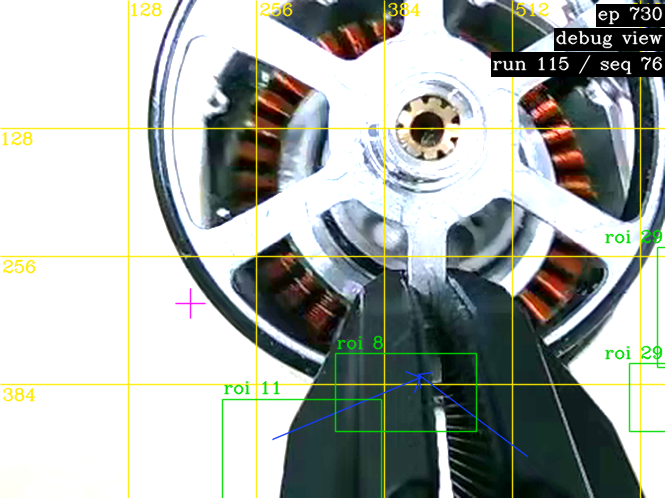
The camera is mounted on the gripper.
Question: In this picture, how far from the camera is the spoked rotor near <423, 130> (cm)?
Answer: approximately 9.4cm

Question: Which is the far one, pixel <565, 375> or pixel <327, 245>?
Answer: pixel <327, 245>

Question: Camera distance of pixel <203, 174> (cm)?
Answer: approximately 11.3cm

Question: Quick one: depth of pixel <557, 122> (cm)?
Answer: approximately 11.7cm

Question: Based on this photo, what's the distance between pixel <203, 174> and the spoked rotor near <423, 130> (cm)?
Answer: approximately 4.2cm

